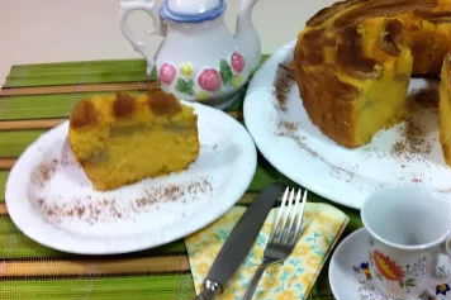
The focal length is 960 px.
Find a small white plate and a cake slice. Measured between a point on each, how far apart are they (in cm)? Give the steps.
Small white plate: at (128, 206), depth ≈ 69.5 cm
Cake slice: at (132, 137), depth ≈ 69.9 cm
Offset in the image plane ≈ 5.1 cm
Depth offset = 69.9 − 69.5 = 0.4 cm
Straight-line distance = √(offset in the image plane² + depth offset²) = √(5.1² + 0.4²) = 5.1 cm
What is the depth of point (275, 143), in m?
0.74
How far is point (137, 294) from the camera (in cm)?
64.0
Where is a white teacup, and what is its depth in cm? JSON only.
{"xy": [414, 242], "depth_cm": 62.0}
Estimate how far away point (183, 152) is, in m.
0.72
